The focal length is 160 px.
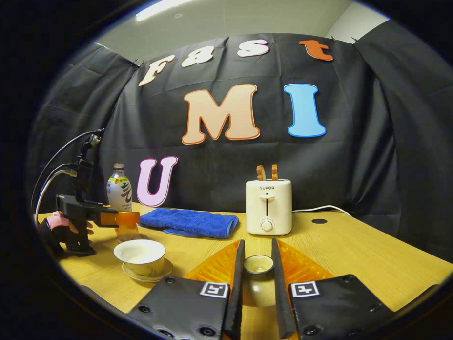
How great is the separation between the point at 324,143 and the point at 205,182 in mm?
588

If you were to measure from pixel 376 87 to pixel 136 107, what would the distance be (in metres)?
1.396

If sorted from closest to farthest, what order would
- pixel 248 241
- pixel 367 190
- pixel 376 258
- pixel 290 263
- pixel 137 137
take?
1. pixel 290 263
2. pixel 376 258
3. pixel 248 241
4. pixel 367 190
5. pixel 137 137

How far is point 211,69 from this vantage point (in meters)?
0.734

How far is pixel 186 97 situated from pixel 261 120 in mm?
444

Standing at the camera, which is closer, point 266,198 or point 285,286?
point 285,286

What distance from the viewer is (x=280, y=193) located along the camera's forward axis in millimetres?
376

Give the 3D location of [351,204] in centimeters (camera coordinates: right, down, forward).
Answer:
(49.3, 15.8, 46.6)

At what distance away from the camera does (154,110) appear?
818 mm

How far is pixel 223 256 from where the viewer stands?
10.9 cm

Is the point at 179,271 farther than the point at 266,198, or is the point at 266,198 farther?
the point at 266,198

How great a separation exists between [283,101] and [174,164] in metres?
0.643

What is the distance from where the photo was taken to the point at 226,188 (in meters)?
0.743

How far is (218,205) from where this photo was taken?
30.13 inches

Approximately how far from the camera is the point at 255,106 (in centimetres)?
65.5

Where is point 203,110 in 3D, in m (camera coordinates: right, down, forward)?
(-0.129, -0.336, 0.729)

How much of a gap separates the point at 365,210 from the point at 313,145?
386mm

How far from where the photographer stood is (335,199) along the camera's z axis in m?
0.516

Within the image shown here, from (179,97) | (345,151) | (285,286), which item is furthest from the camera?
(179,97)

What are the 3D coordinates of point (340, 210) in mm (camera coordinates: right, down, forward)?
(454, 189, 487)

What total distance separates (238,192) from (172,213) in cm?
32.4

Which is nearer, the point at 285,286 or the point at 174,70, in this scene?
the point at 285,286

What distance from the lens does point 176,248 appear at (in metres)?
0.330
